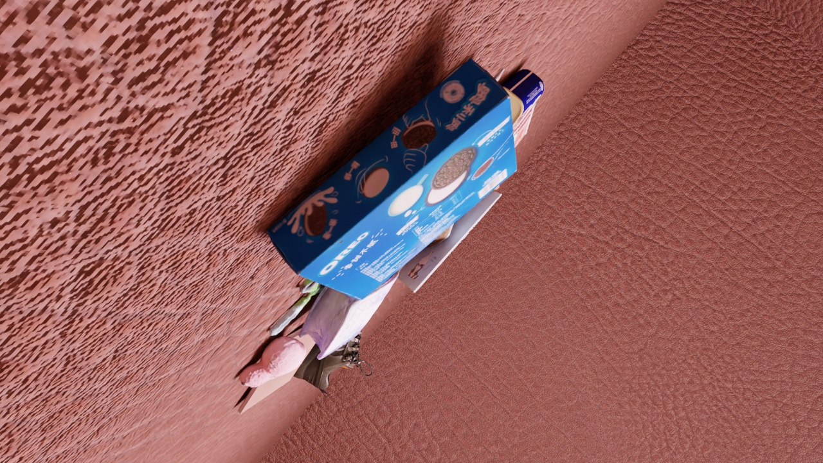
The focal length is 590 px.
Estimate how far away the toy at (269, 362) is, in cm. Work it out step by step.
Edge pixels: (238, 377), (306, 347)
True span ≈ 11.2 cm
Span in the image = √((306 - 238)² + (377 - 347)²) = 74 px
Distance from the camera = focal length × true span / span in the image = 590 × 11.2 / 74 = 89.3 cm
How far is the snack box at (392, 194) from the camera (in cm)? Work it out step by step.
Edge pixels: (294, 273), (507, 92)
True span ≈ 27.8 cm
Span in the image = √((507 - 294)² + (273 - 92)²) = 280 px
Distance from the camera = focal length × true span / span in the image = 590 × 27.8 / 280 = 58.6 cm
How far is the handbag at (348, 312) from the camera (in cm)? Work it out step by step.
Edge pixels: (396, 272), (317, 357)
True span ≈ 18.0 cm
Span in the image = √((396 - 317)² + (357 - 272)²) = 116 px
Distance from the camera = focal length × true span / span in the image = 590 × 18.0 / 116 = 91.6 cm
